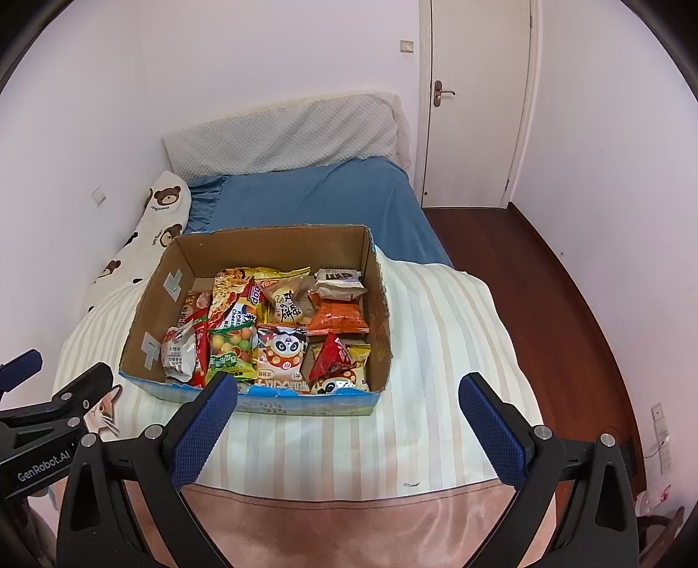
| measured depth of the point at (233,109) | 119 cm |
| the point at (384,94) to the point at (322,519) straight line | 172 cm |
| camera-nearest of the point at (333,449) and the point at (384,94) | the point at (333,449) |
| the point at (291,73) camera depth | 109 cm |
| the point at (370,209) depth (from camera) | 111 cm |
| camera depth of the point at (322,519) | 24 cm |
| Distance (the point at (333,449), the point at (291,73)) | 164 cm |
